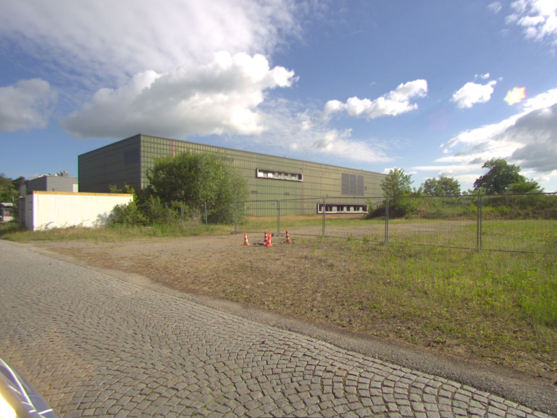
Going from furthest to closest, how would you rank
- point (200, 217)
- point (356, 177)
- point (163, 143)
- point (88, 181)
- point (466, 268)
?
point (356, 177) → point (88, 181) → point (163, 143) → point (200, 217) → point (466, 268)

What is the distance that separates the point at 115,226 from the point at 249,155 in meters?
31.6

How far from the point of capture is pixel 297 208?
61.0 metres

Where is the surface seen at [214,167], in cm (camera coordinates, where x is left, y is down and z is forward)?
(529, -344, 2940)

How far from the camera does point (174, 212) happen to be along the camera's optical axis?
89.1ft

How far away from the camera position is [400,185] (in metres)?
52.5

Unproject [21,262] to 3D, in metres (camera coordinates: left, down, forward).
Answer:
(7.41, 1.50, 10.37)

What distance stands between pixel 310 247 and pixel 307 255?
2.06 metres

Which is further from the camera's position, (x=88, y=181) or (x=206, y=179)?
(x=88, y=181)

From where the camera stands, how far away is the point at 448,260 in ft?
28.8

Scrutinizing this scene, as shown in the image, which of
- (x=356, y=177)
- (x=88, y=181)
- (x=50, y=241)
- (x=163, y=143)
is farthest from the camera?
(x=356, y=177)

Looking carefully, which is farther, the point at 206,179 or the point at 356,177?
the point at 356,177

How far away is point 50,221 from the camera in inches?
904

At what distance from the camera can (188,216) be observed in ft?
94.0

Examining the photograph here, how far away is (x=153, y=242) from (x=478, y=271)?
12778 millimetres

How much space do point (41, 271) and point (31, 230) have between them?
16.3 meters

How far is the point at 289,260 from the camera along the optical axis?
32.2 feet

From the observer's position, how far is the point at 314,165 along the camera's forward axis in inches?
2534

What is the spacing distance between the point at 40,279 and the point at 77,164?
188 feet

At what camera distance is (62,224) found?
23.4 metres

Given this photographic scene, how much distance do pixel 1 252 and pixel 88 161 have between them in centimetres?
4596

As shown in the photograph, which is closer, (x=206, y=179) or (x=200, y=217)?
(x=200, y=217)

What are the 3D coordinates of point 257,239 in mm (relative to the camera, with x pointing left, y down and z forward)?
(948, 1352, 15882)
